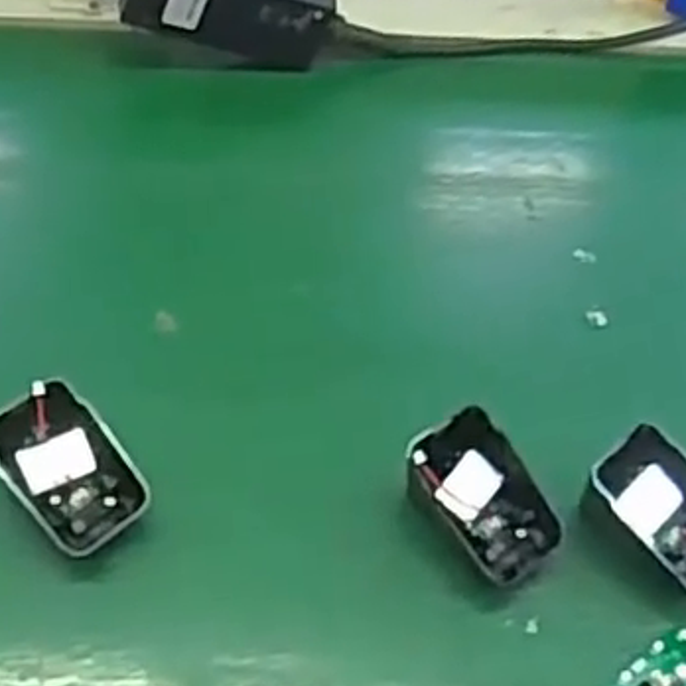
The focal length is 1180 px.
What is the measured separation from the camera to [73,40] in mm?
711

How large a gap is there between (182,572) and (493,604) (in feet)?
0.438

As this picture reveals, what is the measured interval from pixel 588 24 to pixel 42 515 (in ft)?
1.463

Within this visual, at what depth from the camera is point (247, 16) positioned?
2.143 feet

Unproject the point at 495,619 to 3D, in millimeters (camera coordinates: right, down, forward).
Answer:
(64, 115, 503)

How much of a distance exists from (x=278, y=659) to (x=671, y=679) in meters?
0.157

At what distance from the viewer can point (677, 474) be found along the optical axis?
1.686ft

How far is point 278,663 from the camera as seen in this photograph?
48.7 centimetres

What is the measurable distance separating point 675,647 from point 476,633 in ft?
0.267

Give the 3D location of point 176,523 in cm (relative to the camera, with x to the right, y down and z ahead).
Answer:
(-7.5, 8.0, 53.8)

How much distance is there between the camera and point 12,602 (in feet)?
1.653

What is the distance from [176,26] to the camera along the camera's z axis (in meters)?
0.646

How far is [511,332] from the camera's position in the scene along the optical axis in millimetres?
688

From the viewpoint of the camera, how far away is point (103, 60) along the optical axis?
71.7 centimetres

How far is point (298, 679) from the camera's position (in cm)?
48.2

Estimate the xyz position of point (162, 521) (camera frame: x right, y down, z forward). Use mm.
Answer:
(-81, 79, 539)
